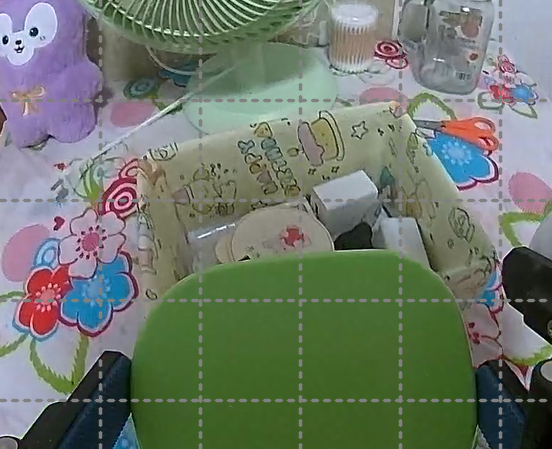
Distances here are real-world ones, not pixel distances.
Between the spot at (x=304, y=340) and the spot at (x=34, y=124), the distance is 0.463 meters.
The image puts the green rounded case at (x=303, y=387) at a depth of 0.102 meters.
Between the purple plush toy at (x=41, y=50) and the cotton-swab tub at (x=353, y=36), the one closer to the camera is the purple plush toy.
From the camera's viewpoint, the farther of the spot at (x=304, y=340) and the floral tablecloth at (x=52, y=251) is the floral tablecloth at (x=52, y=251).
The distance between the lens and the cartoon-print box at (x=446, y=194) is 0.263 meters.
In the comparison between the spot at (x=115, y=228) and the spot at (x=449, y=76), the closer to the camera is the spot at (x=115, y=228).
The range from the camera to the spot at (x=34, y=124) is 0.442 meters.
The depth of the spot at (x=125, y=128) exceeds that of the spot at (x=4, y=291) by 0.122 meters.
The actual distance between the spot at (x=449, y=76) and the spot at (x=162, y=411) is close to 0.468 meters.
